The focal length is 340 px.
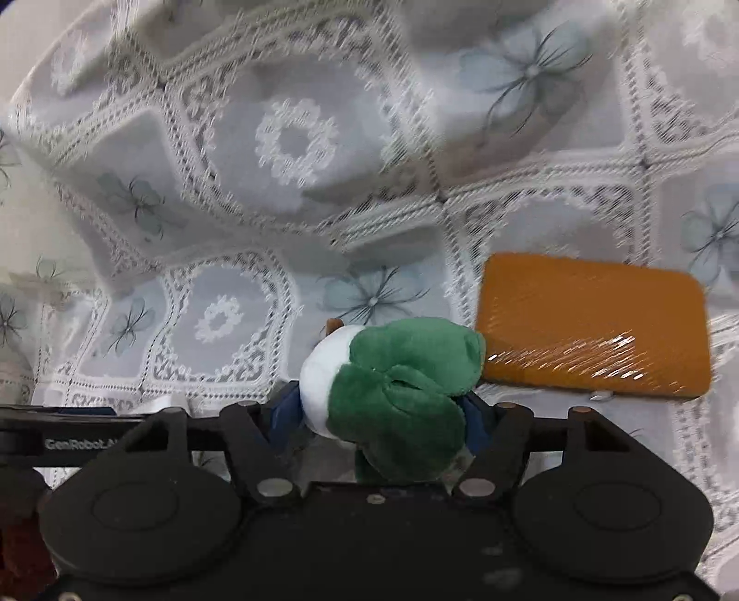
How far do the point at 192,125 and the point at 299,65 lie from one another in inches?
2.60

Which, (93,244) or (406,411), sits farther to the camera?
(93,244)

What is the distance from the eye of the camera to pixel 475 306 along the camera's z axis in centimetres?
20.5

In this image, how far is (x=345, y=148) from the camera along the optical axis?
158 millimetres

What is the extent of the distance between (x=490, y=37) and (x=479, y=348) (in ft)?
0.453

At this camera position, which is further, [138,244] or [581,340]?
[138,244]

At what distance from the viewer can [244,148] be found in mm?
158

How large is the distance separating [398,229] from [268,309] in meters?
0.112

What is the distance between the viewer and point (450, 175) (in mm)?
170

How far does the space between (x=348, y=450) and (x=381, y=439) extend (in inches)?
2.94

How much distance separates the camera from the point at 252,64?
0.131m

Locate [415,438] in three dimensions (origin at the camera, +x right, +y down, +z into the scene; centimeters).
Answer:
(1.2, 4.4, 10.8)

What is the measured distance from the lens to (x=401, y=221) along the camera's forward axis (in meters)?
0.191

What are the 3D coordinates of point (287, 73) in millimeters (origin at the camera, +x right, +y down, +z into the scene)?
(-44, -110, 136)

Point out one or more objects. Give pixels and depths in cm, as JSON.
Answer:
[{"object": "orange tray", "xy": [591, 324], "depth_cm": 16.0}, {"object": "plush toy", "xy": [393, 384], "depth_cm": 11.5}, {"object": "counter", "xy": [287, 222], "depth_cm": 18.7}]

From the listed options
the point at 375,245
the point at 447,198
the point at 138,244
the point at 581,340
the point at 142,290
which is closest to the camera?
the point at 581,340

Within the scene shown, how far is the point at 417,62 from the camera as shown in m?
0.131

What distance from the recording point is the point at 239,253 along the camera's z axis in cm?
23.0
